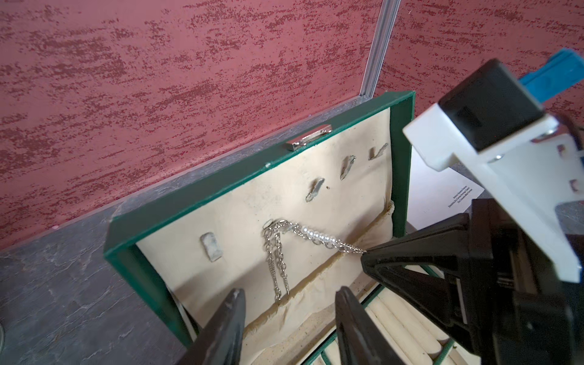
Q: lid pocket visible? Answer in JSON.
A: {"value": true}
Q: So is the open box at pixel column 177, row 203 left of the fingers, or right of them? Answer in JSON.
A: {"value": "left"}
